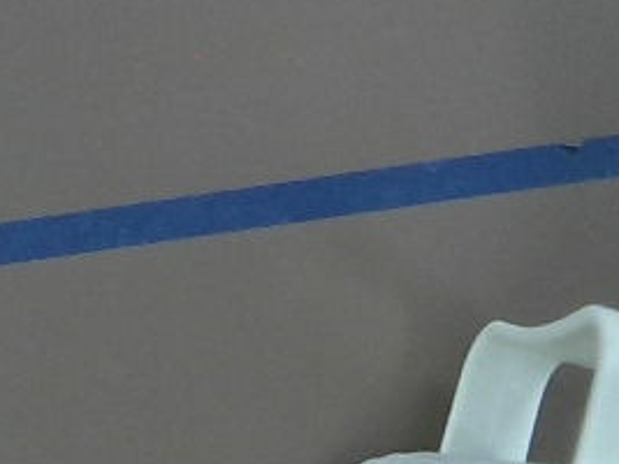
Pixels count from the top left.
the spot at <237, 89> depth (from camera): 256 millimeters
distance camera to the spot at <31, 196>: 252 millimeters
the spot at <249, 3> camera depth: 257 millimeters
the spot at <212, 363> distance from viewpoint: 252 millimeters
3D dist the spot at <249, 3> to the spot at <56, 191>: 64 millimeters
